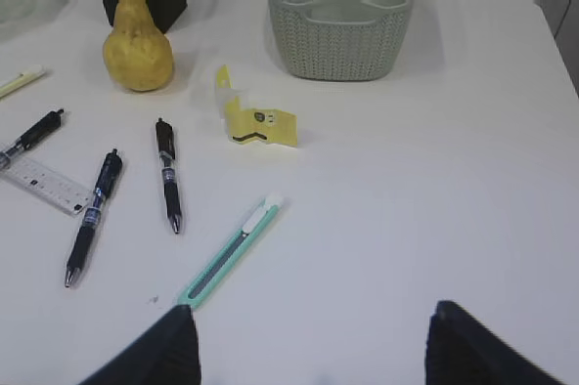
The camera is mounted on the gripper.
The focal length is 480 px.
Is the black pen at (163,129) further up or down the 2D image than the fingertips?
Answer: In the 2D image, the black pen at (163,129) appears further up.
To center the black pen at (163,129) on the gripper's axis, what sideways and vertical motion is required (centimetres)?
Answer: It's 13.7 centimetres left and 4.5 centimetres down in the gripper's frame.
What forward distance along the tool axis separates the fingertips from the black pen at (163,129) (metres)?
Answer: 0.369 metres more.
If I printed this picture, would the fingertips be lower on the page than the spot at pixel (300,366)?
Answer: No.
